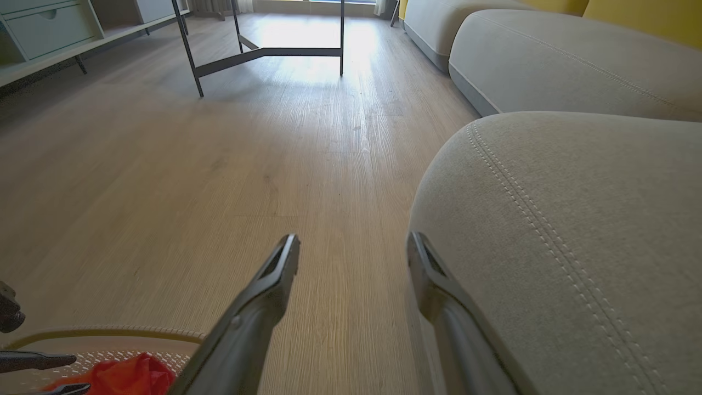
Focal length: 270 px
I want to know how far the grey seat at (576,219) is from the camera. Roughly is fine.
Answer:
178 mm.
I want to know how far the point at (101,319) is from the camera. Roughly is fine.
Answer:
454 mm.
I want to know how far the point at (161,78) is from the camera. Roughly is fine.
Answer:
1354 mm.
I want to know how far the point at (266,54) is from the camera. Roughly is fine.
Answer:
1363 mm.
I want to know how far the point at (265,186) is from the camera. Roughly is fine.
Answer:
735 mm.
